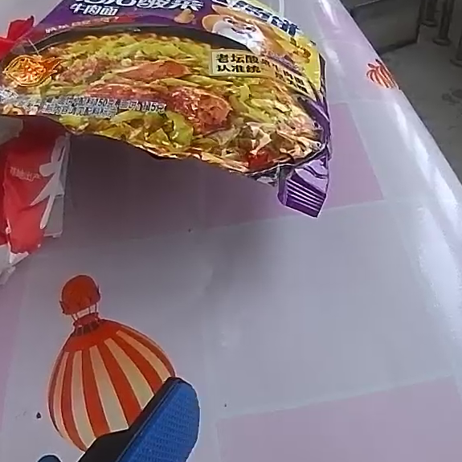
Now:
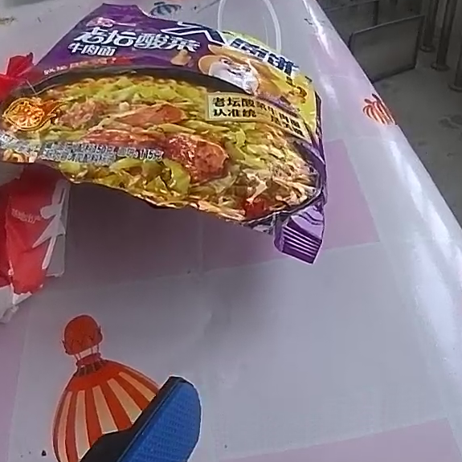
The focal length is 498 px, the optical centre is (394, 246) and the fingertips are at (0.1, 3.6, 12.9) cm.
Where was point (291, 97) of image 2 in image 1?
[295, 57]
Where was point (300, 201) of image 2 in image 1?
[304, 154]
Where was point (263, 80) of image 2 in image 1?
[267, 40]
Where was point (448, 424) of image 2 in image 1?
[454, 382]
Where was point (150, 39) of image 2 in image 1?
out of view
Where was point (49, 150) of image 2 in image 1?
[50, 104]
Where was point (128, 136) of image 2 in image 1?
[130, 89]
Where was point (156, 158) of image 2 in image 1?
[159, 111]
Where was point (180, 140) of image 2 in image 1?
[183, 93]
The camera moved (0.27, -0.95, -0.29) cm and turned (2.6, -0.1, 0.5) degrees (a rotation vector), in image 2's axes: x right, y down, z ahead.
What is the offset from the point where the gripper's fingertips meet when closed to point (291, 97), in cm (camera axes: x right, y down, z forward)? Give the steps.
In image 1: (295, 57)
Lens distortion: too large to triangulate
Estimated depth ≈ 26.8 cm
Right of the camera ≈ -5.8 cm
Down from the camera ≈ -8.4 cm
From the fingertips = (right, down, depth) − fingertips = (-5.8, -8.4, 26.8) − (0.1, 3.6, 12.9) = (-5.9, -12.0, 13.9) cm
If I closed now, would that point be between the fingertips? no
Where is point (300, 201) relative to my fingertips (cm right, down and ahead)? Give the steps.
In image 1: (304, 154)
Lens distortion: small
With the camera's turn undone = (304, 154) rotated by (-2.6, 0.1, -0.5) degrees = (305, 178)
Disparity in y = 178 − 201 = -23 px
Pixels from centre = 178 − 246 = -68 px
Depth = (focal length × move down − pixels from centre × move ahead) ÷ disparity = (498 × (-0.95) − (-68) × (-0.29)) ÷ (-23) = (-473.1 − 19.72) ÷ (-23) = -492.82 ÷ (-23) = 21.4 cm
Right of the camera = (x − centre x) × depth ÷ focal length = (300 − 394) × 21.4 ÷ 498 = -4.0 cm
Down from the camera = (y − centre y) × depth ÷ focal length = (201 − 246) × 21.4 ÷ 498 = -1.9 cm
From the fingertips = (right, down, depth) − fingertips = (-4.0, -1.9, 21.4) − (0.1, 3.6, 12.9) = (-4.1, -5.5, 8.5) cm
If I closed now, would that point be between the fingertips? no
